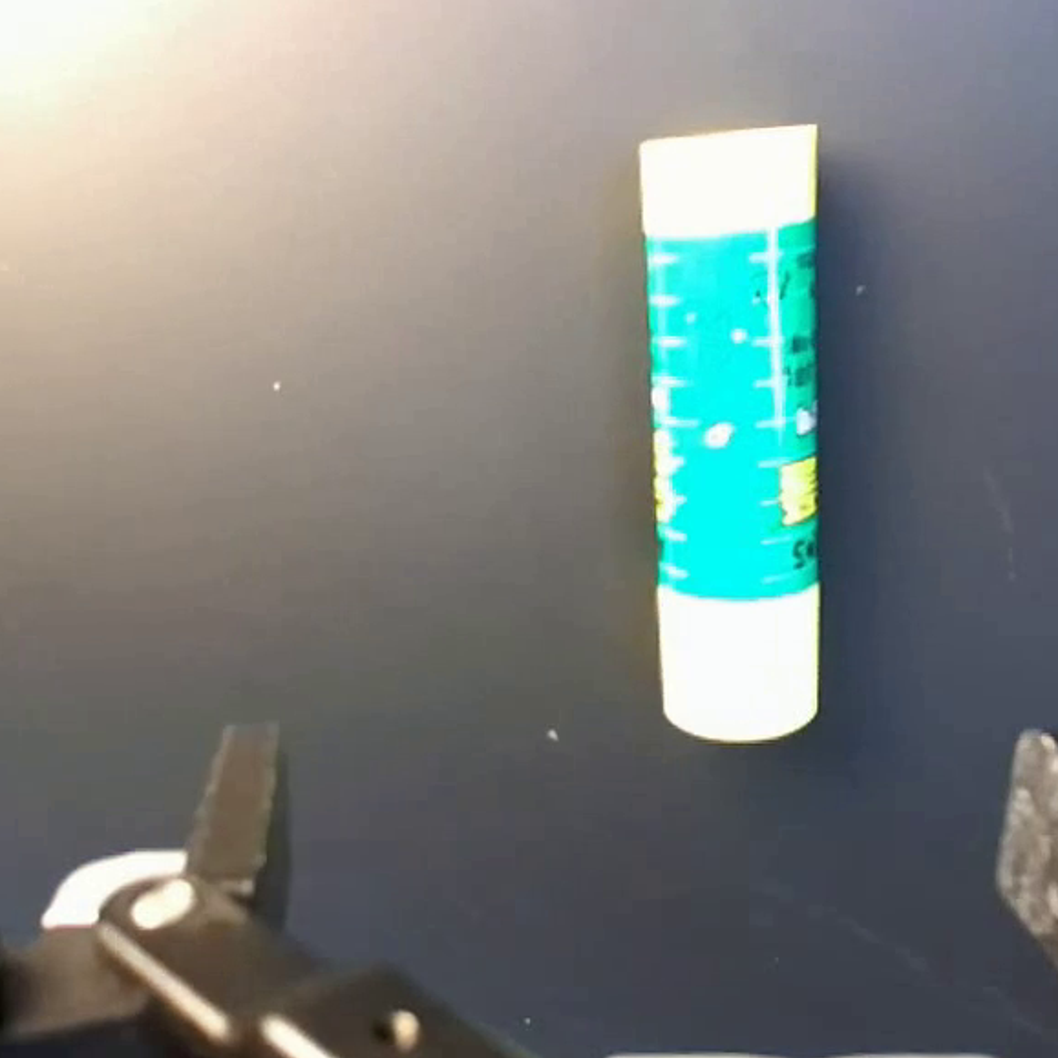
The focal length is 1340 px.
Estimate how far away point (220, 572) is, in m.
0.306
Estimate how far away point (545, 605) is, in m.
0.300
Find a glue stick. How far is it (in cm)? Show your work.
Position in the image: (737, 423)
Edge pixels: (728, 133), (733, 743)
Apparent size = √((733 − 728)² + (743 − 133)²) = 610 px
Actual size ≈ 11.6 cm
Depth = focal length × actual size / apparent size = 1340 × 11.6 / 610 = 25.5 cm
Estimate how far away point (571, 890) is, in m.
0.322
